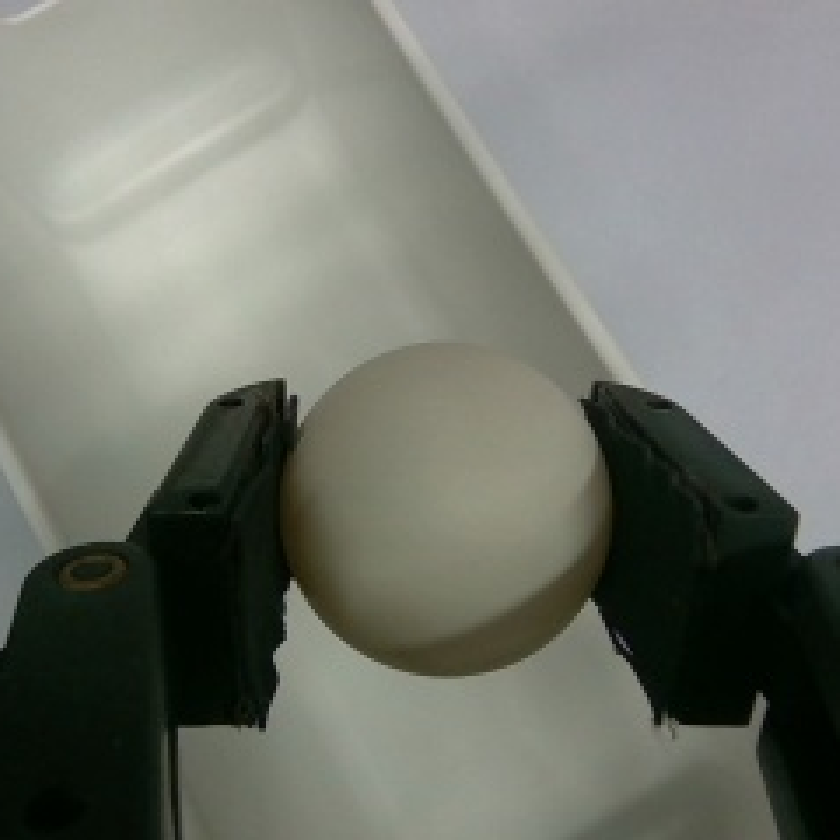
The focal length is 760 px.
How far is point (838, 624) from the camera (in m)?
0.062
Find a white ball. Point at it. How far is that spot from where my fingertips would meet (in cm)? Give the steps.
Where the fingertips would meet: at (432, 470), depth ≈ 11.4 cm
White ball: at (442, 509), depth ≈ 8.6 cm
Forward = object depth − fingertip depth = 8.6 − 11.4 = -2.8 cm
Right of the fingertips ≈ -0.1 cm
Down from the fingertips ≈ 0.3 cm
Straight-line distance = √(forward² + right² + down²) = √((-2.8)² + (-0.1)² + 0.3²) = 2.8 cm
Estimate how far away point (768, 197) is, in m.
0.214
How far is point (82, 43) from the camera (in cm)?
19.7
